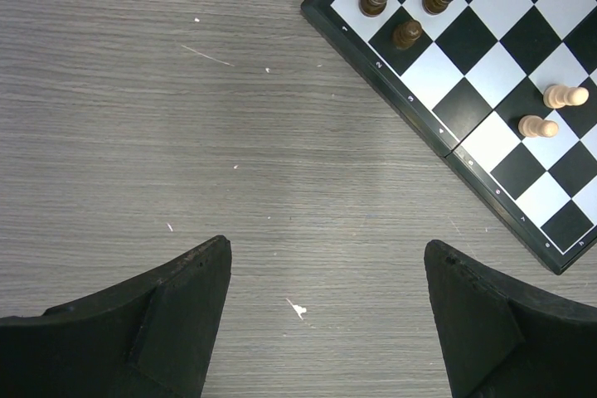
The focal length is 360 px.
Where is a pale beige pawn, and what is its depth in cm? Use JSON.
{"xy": [563, 95], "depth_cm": 23.4}
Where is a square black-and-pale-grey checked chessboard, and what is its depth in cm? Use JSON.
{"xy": [499, 49], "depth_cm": 24.0}
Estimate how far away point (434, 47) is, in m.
0.237
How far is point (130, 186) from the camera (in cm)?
26.3
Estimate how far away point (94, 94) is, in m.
0.245
